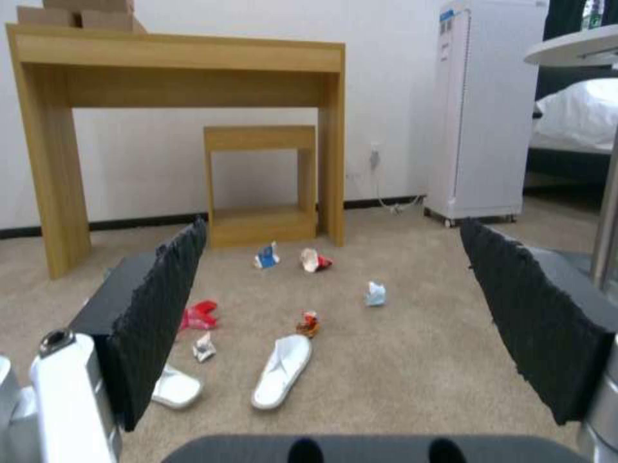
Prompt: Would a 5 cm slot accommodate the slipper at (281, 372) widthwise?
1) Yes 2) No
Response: 2

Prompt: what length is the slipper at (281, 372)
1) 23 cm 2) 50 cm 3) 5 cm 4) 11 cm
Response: 1

